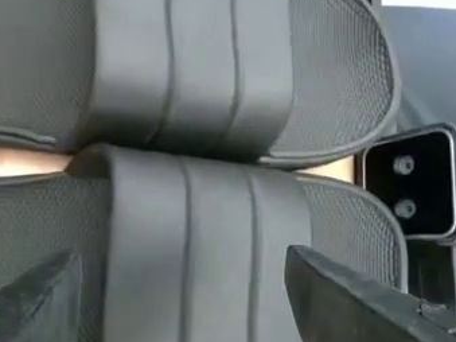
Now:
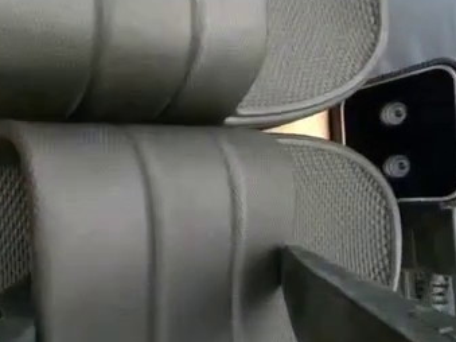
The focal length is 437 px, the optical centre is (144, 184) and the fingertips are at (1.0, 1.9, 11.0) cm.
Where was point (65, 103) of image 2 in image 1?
[142, 136]
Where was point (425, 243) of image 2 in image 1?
[432, 278]
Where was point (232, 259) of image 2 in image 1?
[252, 265]
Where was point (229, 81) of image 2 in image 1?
[261, 130]
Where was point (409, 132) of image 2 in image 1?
[415, 181]
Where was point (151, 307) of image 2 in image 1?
[184, 288]
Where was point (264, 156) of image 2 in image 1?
[286, 186]
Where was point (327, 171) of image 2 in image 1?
[344, 207]
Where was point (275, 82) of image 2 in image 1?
[303, 133]
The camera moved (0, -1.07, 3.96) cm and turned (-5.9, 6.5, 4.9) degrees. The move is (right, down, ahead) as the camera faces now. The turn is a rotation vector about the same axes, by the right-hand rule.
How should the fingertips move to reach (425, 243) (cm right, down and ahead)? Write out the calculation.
In image 1: (432, 278)
Lens distortion: small
Without the rotation = (432, 278) rotated by (5.9, -6.5, -4.9) degrees = (367, 206)
Shift in x = 367 - 425 = -58 px
Pixels from centre = 367 - 144 = 223 px
Depth = (focal length * move right - pixels from centre * move ahead) / shift = (437 * 0 - 223 * 3.96) / (-58) = (0 - 883.08) / (-58) = -883.08 / (-58) = 15.2 cm
Right of the camera = (x - centre x) * depth / focal length = (425 - 144) * 15.2 / 437 = 9.8 cm
Down from the camera = (y - centre y) * depth / focal length = (243 - 184) * 15.2 / 437 = 2.1 cm
Offset = (right, down, depth) - fingertips = (9.8, 2.1, 15.2) - (1.0, 1.9, 11.0) = (8.8, 0.2, 4.2) cm
Between the fingers? no
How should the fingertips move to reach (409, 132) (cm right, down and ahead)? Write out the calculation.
In image 1: (415, 181)
Lens distortion: small
Without the rotation = (415, 181) rotated by (5.9, -6.5, -4.9) degrees = (350, 117)
Shift in x = 350 - 409 = -59 px
Pixels from centre = 350 - 144 = 206 px
Depth = (focal length * move right - pixels from centre * move ahead) / shift = (437 * 0 - 206 * 3.96) / (-59) = (0 - 815.76) / (-59) = -815.76 / (-59) = 13.8 cm
Right of the camera = (x - centre x) * depth / focal length = (409 - 144) * 13.8 / 437 = 8.4 cm
Down from the camera = (y - centre y) * depth / focal length = (132 - 184) * 13.8 / 437 = -1.6 cm
Offset = (right, down, depth) - fingertips = (8.4, -1.6, 13.8) - (1.0, 1.9, 11.0) = (7.4, -3.5, 2.8) cm
Between the fingers? no
